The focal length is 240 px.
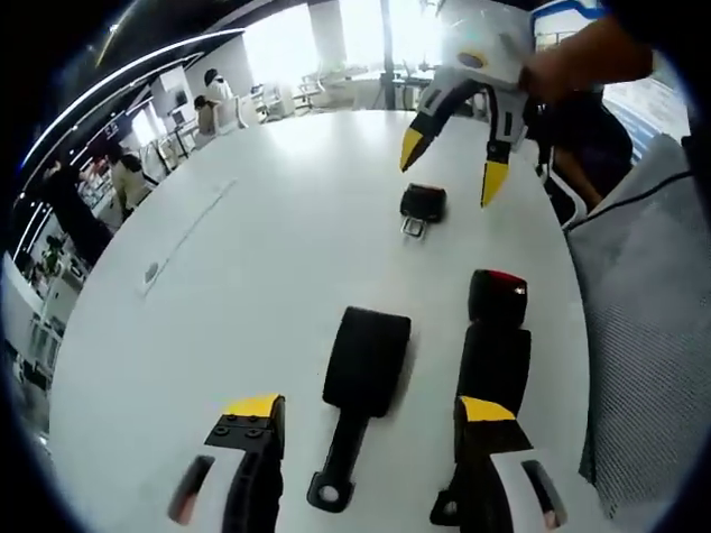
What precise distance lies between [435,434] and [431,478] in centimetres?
3.5

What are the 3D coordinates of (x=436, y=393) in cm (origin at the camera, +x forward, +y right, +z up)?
(14.9, 5.9, -9.3)

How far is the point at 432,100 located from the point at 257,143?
0.526 metres

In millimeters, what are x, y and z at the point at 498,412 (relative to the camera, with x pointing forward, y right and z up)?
(72, 59, -60)

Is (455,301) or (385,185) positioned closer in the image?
(455,301)

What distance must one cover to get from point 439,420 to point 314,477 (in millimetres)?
99

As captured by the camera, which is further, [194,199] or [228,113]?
[228,113]

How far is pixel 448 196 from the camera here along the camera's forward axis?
290 mm

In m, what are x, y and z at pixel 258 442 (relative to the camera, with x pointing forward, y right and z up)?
(0.059, -0.034, -0.059)

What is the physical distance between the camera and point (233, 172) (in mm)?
442

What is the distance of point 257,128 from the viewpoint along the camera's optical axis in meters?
0.685

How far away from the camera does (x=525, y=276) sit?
200 mm

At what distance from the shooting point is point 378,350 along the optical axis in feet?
0.495

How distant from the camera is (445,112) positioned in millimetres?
198

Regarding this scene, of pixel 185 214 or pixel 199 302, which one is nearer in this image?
pixel 199 302

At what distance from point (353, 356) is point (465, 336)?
3.33 inches

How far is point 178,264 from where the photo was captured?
27.6 cm

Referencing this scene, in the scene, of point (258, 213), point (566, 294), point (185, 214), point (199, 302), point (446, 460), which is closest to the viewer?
point (446, 460)

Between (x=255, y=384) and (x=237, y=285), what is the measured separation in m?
0.112

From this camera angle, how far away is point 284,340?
0.190 meters

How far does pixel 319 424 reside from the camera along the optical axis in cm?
14.4

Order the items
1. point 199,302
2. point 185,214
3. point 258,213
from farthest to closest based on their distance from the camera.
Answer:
point 185,214, point 258,213, point 199,302

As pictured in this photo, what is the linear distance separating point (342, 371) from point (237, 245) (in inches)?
8.64
